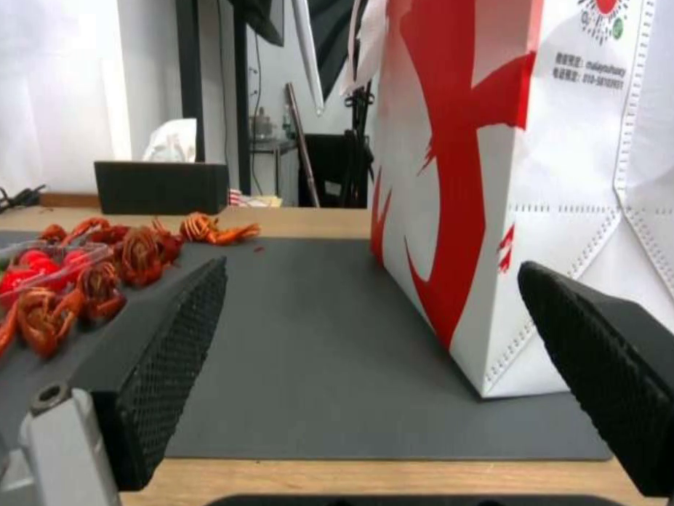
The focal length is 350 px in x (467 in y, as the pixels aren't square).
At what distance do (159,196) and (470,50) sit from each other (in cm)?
65.2

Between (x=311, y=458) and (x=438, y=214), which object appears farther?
(x=438, y=214)

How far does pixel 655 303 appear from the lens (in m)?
0.235

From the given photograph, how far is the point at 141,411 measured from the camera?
0.079 meters

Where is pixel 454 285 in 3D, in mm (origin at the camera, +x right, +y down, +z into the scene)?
(85, 18, 254)

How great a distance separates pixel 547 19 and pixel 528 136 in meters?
0.046

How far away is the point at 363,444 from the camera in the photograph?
19.6 cm

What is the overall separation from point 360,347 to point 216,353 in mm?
114

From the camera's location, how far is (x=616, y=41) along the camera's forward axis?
7.78 inches

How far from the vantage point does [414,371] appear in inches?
10.06

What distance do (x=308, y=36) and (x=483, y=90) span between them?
112.7 cm

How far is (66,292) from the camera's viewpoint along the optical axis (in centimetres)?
32.5

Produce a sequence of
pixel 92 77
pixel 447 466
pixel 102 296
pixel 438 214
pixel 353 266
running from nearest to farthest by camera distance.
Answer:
pixel 447 466
pixel 438 214
pixel 102 296
pixel 353 266
pixel 92 77

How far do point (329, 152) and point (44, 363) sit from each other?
257.5cm

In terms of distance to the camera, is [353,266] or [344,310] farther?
[353,266]

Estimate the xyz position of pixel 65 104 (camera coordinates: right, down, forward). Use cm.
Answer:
(-56.8, -23.4, 73.9)

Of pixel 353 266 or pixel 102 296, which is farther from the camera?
pixel 353 266

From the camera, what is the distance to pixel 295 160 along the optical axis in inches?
102.07

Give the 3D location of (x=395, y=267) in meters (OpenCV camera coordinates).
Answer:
(0.064, 0.012, 0.379)

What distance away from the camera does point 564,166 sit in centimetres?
20.6

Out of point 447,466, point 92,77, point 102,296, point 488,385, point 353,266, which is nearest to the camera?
point 447,466

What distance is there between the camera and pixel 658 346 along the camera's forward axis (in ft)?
0.260

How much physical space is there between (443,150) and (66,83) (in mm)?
817
